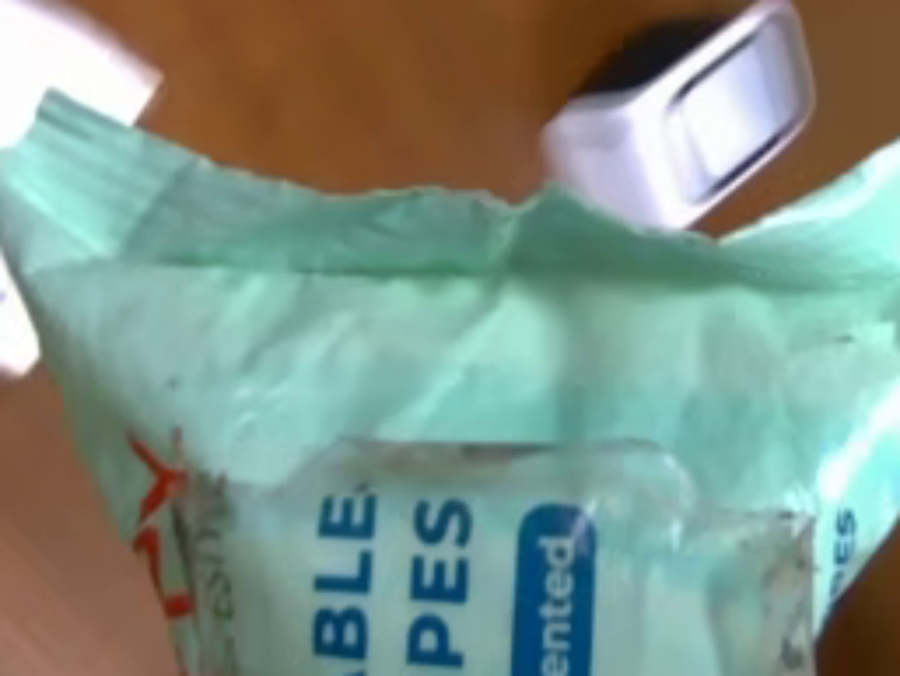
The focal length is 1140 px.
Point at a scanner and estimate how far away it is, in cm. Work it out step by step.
Pixel: (684, 110)
Edge pixels: (627, 40), (745, 178)
Apparent size = √((745 - 627)² + (178 - 40)²) = 182 px
Actual size ≈ 9.8 cm
Depth = focal length × actual size / apparent size = 1140 × 9.8 / 182 = 61.4 cm
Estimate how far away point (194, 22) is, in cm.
43.1
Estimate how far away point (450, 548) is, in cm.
6.9
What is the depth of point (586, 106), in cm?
59.0
